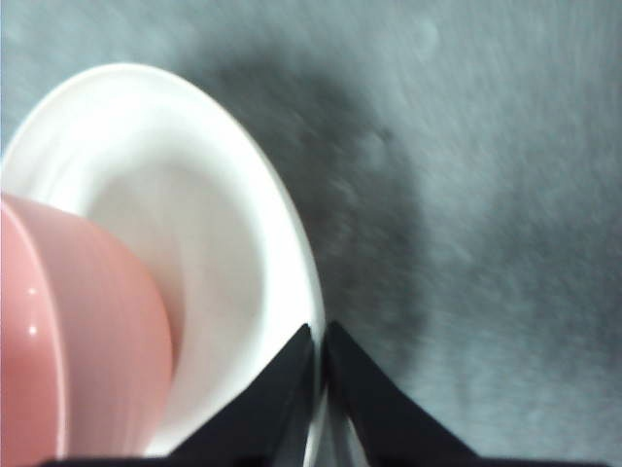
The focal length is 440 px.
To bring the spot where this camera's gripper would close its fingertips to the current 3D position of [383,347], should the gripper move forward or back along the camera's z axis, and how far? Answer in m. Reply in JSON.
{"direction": "forward", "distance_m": 0.032}

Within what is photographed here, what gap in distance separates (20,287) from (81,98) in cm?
8.5

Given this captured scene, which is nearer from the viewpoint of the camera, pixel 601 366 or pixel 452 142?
pixel 601 366

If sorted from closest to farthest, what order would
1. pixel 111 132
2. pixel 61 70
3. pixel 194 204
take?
1. pixel 194 204
2. pixel 111 132
3. pixel 61 70

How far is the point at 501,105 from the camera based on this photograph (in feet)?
0.48

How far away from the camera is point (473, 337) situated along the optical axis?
0.464ft

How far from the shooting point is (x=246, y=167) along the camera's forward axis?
0.16 meters

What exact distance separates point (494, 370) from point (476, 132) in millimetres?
78

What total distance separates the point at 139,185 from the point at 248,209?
5.8 cm

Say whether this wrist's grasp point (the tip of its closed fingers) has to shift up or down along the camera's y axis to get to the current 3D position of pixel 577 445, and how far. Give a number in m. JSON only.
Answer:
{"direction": "down", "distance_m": 0.031}

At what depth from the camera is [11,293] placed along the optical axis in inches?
7.38

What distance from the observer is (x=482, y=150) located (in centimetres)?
14.8

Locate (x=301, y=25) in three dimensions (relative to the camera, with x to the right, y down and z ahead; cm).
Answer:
(-0.7, -8.8, 18.8)

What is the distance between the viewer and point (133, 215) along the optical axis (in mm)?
185

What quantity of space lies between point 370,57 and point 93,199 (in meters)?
0.13

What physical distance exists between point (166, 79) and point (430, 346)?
14.0cm

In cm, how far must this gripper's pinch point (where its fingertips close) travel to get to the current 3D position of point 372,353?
4.1

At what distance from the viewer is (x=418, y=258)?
153 mm

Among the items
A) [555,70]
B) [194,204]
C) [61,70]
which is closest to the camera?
[555,70]

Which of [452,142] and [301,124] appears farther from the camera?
[301,124]

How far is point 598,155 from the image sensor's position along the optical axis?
131 mm

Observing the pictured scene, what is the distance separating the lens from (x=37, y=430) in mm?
160

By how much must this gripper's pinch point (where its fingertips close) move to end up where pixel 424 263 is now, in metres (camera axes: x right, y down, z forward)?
(0.036, -0.019, 0.029)

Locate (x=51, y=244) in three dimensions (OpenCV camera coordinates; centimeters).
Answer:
(-8.2, 0.4, 13.4)

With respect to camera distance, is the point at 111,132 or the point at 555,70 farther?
the point at 111,132

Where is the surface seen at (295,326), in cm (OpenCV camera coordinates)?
(-0.8, 3.1, 14.4)

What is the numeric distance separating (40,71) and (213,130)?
0.20 m
